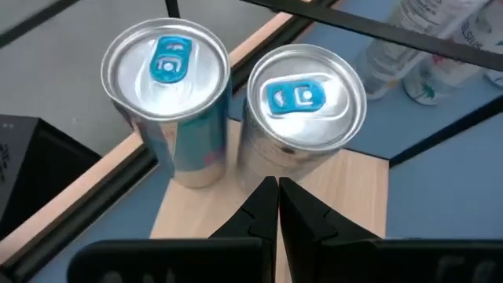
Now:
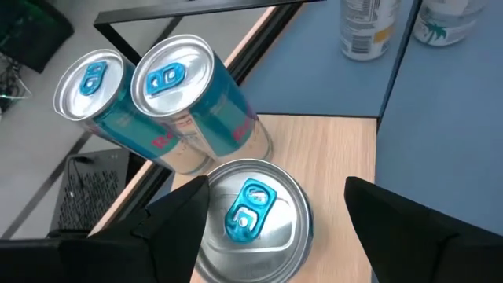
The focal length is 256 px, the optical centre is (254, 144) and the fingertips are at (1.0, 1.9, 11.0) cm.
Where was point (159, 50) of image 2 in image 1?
[283, 53]
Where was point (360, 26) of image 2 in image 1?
[383, 70]
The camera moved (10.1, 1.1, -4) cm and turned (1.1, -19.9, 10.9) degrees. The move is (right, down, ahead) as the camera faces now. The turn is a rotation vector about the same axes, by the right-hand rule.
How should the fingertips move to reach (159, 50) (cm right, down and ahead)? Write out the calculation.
Same point in image 1: (283, 53)
Lens distortion: small
With the camera's turn undone = (283, 53) rotated by (-1.1, 19.9, -10.9) degrees = (360, 37)
Parallax in x = 360 - 159 = 201 px
Pixels from centre = 360 - 254 = 106 px
Depth = (focal length × move right - pixels from centre × move ahead) / parallax = (256 × 10.1 - 106 × (-4)) / 201 = (2585.6 - (-424)) / 201 = 3009.6 / 201 = 15.0 cm
Right of the camera = (x - centre x) × depth / focal length = (159 - 254) × 15.0 / 256 = -5.6 cm
Down from the camera = (y - centre y) × depth / focal length = (50 - 144) × 15.0 / 256 = -5.5 cm
Offset = (right, down, depth) - fingertips = (-5.6, -5.5, 15.0) - (1.0, 1.9, 11.0) = (-6.6, -7.4, 4.0) cm
Between the fingers? no
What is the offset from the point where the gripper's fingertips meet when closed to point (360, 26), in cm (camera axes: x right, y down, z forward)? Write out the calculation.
Same point in image 1: (383, 70)
Lens distortion: small
With the camera's turn undone = (383, 70) rotated by (-1.1, 19.9, -10.9) degrees = (499, 16)
Parallax in x = 499 - 360 = 139 px
Pixels from centre = 499 - 254 = 245 px
Depth = (focal length × move right - pixels from centre × move ahead) / parallax = (256 × 10.1 - 245 × (-4)) / 139 = (2585.6 - (-980)) / 139 = 3565.6 / 139 = 25.7 cm
Right of the camera ≈ 10.8 cm
Down from the camera ≈ -12.0 cm
Offset = (right, down, depth) - fingertips = (10.8, -12.0, 25.7) - (1.0, 1.9, 11.0) = (9.8, -13.9, 14.7) cm
Between the fingers? no
